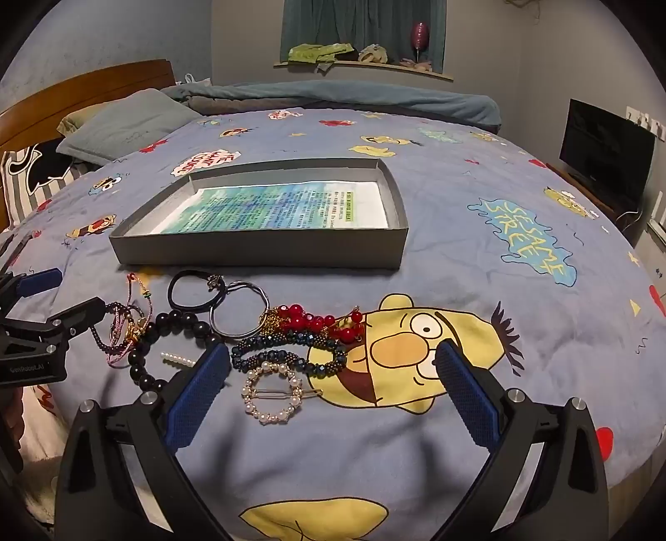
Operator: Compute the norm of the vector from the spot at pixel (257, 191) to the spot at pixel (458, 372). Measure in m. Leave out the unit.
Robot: 0.33
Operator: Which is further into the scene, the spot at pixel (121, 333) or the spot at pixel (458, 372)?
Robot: spot at pixel (121, 333)
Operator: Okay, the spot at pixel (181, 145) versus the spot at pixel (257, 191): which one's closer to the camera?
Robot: spot at pixel (257, 191)
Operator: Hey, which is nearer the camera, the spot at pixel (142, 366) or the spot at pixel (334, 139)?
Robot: spot at pixel (142, 366)
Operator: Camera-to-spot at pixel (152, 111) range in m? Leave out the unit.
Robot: 0.81
